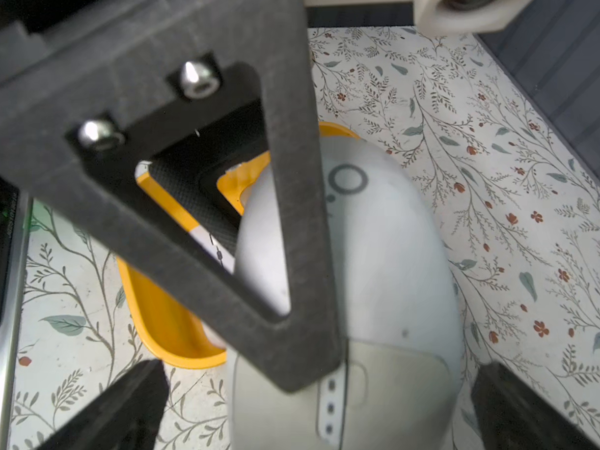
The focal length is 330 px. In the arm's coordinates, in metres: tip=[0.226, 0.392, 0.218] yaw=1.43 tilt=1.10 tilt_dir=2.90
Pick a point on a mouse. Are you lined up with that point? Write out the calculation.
Mouse: pixel (377, 311)
Going straight down, the gripper lands at: (326, 379)
Error right in the image ≈ 0.007 m
Error up in the image ≈ 0.010 m
Image right, in the arm's axes = (cos(yaw), sin(yaw)) = (cos(1.43), sin(1.43)) = (0.140, 0.990)
Image up, in the arm's axes = (-sin(yaw), cos(yaw)) = (-0.990, 0.140)
Move = error right * image right + error up * image up = 0.007 * (0.140, 0.990) + 0.010 * (-0.990, 0.140) = (-0.009, 0.008) m
New position = tip + move = (0.226, 0.392) + (-0.009, 0.008) = (0.217, 0.400) m
Length of the move = sqrt((-0.009)^2 + 0.008^2) = 0.012 m
Lined up (within 0.02 m)? 0.012 < 0.02, so yes
